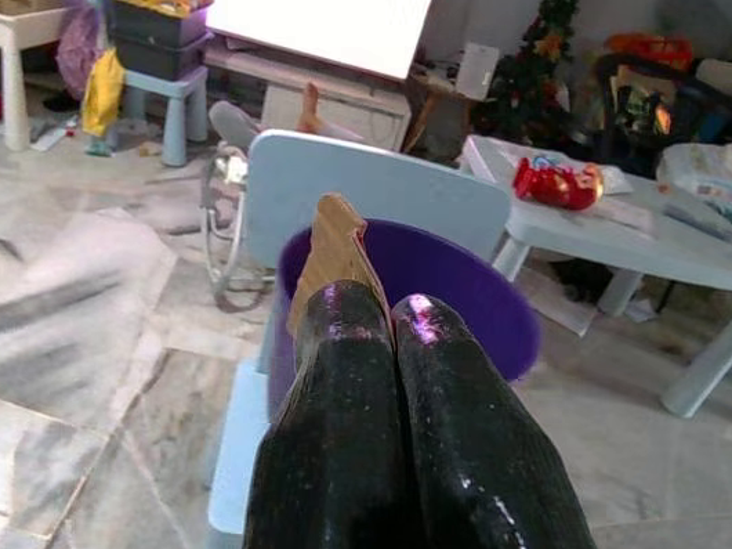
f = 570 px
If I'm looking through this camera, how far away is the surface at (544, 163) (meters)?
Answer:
1.255 m
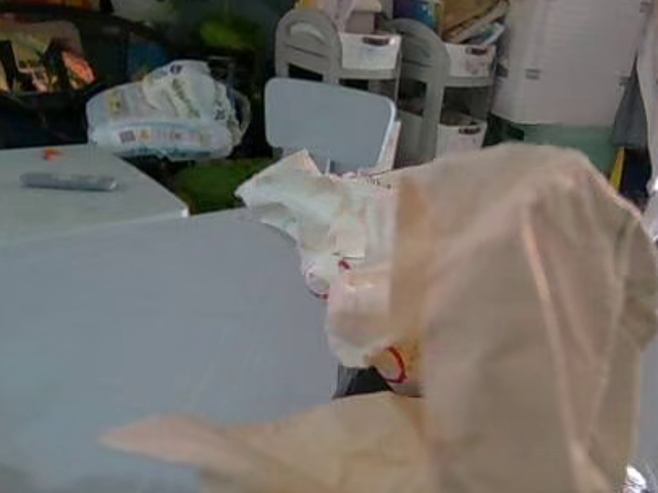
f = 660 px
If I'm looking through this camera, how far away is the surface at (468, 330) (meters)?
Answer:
0.066 m
